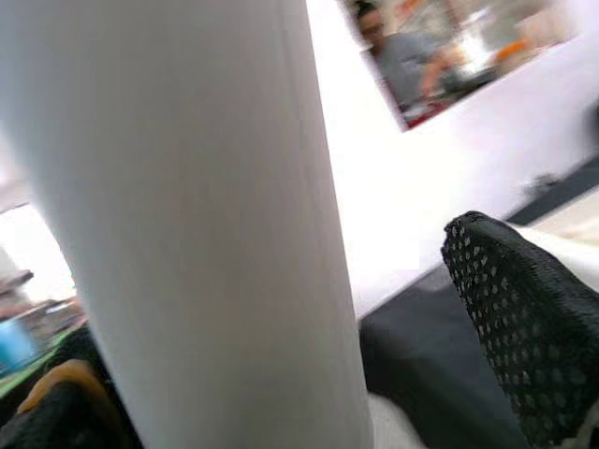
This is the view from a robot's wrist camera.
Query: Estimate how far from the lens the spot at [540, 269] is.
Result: ~3 in
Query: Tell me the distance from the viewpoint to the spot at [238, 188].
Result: ~2 in
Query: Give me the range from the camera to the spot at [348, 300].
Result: ~3 in
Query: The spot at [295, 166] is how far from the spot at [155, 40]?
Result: ~1 in
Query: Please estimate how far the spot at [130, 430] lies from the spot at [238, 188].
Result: ~2 in
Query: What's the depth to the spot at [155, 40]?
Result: ~2 in
